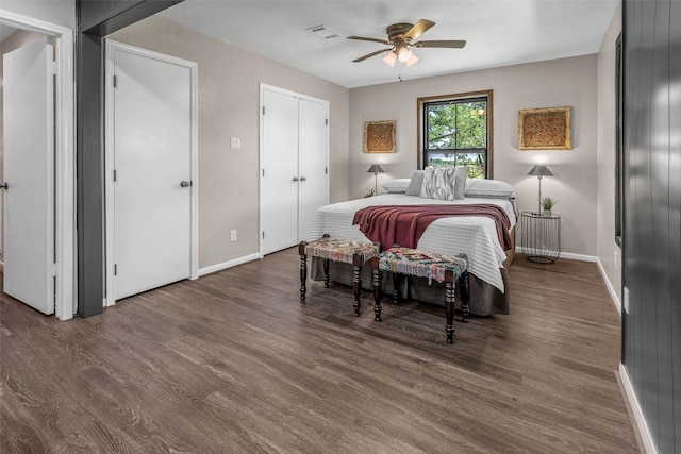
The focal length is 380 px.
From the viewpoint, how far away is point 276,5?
10.3ft

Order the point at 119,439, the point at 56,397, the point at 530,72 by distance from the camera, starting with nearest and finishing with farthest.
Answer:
the point at 119,439
the point at 56,397
the point at 530,72

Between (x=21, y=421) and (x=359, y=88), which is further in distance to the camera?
(x=359, y=88)

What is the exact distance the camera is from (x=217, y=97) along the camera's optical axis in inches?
154

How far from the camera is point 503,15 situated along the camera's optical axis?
3297 millimetres

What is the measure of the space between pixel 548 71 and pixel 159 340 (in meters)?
4.98

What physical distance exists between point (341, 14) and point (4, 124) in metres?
2.94

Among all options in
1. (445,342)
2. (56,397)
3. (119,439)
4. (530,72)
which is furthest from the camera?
(530,72)

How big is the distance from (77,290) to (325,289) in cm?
188

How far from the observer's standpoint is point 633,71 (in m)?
1.60

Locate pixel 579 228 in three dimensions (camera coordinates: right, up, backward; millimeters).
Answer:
(2881, -13, -4570)

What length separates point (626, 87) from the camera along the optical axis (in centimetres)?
174

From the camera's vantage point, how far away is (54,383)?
1.89 meters

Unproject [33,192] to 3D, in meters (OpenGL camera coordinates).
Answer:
(-2.25, 0.25, -2.78)

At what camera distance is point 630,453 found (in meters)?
1.43

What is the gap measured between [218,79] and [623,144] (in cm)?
353

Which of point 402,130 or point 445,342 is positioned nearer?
point 445,342

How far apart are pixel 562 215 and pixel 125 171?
476 centimetres

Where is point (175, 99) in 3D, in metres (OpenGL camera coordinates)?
(-1.50, 1.16, -3.44)

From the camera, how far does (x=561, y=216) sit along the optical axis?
4660 millimetres

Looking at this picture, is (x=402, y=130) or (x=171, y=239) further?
(x=402, y=130)

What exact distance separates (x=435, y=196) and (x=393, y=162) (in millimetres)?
1706

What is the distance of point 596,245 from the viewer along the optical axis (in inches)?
175
